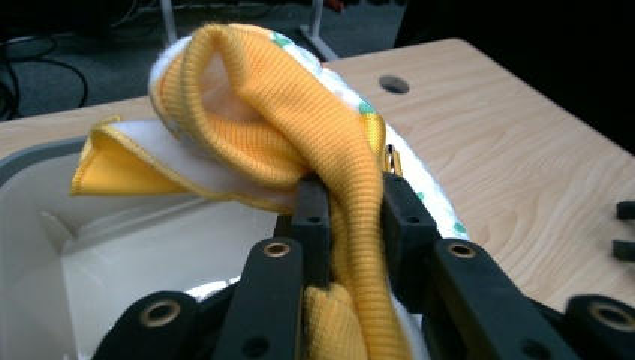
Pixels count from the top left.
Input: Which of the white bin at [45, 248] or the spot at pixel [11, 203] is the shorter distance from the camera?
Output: the spot at pixel [11, 203]
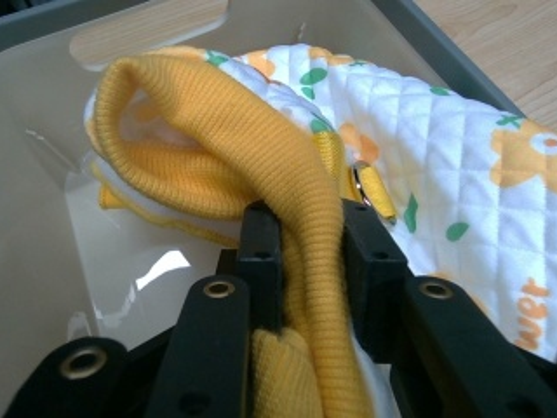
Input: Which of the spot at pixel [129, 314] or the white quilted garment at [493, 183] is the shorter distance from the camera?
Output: the white quilted garment at [493, 183]
